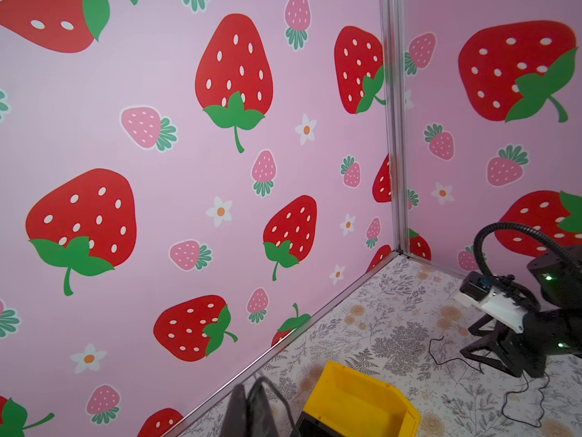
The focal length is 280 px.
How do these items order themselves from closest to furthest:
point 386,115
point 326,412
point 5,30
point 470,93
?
point 5,30
point 326,412
point 470,93
point 386,115

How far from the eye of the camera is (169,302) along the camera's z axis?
565 mm

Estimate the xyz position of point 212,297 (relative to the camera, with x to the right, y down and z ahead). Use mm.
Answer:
(-191, 179, 629)

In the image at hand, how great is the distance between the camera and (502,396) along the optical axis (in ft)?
1.875

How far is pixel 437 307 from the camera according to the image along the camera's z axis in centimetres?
76.9

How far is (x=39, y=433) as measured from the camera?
44.9 cm

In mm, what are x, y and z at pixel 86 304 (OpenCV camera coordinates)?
(-391, 152, 462)

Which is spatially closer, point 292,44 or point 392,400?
point 392,400

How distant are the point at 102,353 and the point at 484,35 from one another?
0.968 metres

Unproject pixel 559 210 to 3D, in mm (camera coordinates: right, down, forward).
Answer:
(543, -11, 659)

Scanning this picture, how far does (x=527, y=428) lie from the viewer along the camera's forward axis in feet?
1.722

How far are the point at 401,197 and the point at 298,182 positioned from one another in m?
0.398

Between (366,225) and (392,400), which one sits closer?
(392,400)

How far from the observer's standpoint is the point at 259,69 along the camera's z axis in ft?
1.880

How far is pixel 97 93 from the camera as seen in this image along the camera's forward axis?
41.5 cm

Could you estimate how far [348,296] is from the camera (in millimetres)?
862

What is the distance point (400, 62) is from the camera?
0.765 m

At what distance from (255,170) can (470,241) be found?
633mm

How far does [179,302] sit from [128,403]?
0.251m

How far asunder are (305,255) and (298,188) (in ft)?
0.603

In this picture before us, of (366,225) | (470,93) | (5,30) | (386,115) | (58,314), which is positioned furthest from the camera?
(366,225)

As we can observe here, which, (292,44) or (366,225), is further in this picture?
(366,225)

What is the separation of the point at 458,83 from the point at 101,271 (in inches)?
33.08
